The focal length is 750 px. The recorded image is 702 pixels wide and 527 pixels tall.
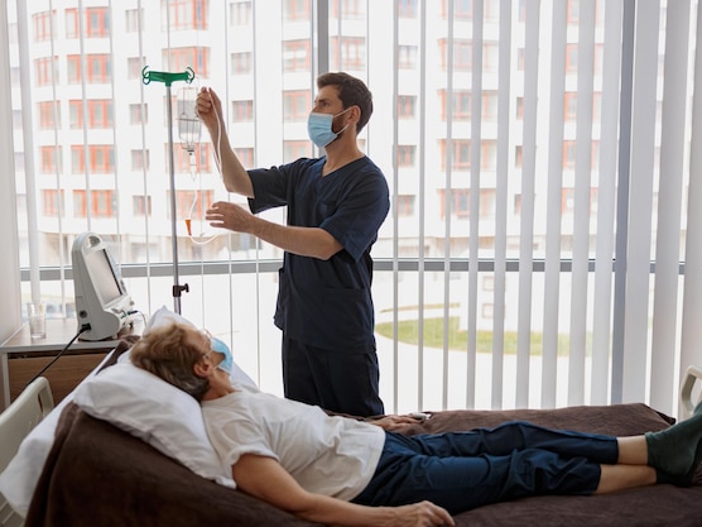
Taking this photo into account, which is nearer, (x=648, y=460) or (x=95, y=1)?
(x=648, y=460)

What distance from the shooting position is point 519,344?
10.0 feet

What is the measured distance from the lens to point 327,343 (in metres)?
2.40

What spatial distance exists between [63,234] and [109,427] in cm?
146

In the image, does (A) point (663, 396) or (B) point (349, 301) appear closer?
(B) point (349, 301)

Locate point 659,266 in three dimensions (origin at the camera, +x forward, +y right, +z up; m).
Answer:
(3.03, 1.23, -0.01)

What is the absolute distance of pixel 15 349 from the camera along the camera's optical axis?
2321mm

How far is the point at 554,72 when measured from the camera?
2.92m

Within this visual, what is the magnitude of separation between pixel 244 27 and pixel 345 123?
0.69 m

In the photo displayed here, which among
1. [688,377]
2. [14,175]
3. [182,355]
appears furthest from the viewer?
[14,175]

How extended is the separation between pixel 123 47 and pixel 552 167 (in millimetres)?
1698

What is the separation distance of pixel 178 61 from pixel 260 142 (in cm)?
42

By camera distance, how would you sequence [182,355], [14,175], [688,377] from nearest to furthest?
[182,355]
[688,377]
[14,175]

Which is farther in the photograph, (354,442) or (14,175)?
(14,175)

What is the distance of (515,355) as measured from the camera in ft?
10.1

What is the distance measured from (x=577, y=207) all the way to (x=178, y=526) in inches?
82.8

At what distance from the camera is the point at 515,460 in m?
1.86

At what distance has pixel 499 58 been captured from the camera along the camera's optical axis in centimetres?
290

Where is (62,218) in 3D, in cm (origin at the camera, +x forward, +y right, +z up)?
(278, -108, 17)

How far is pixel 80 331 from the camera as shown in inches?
93.3

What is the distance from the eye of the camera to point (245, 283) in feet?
9.74

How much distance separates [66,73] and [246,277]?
39.6 inches

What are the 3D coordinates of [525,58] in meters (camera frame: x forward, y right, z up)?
(2.91, 0.67, 0.79)
